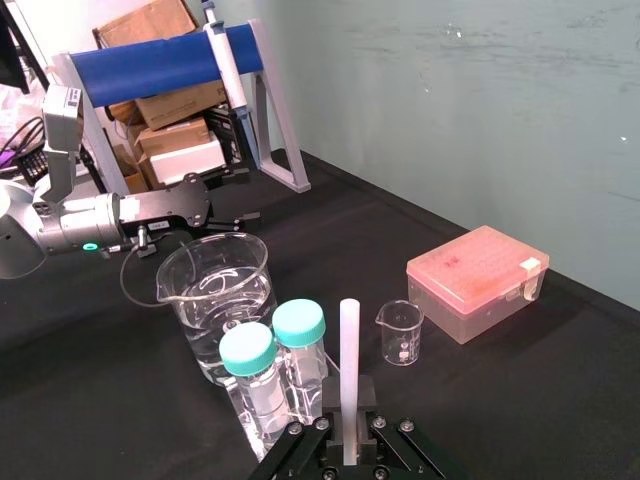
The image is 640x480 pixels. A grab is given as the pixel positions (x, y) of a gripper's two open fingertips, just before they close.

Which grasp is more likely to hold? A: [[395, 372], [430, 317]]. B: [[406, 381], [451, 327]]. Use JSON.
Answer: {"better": "A", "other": "slips"}

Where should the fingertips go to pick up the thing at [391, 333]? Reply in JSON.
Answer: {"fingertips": [[366, 336], [435, 337]]}

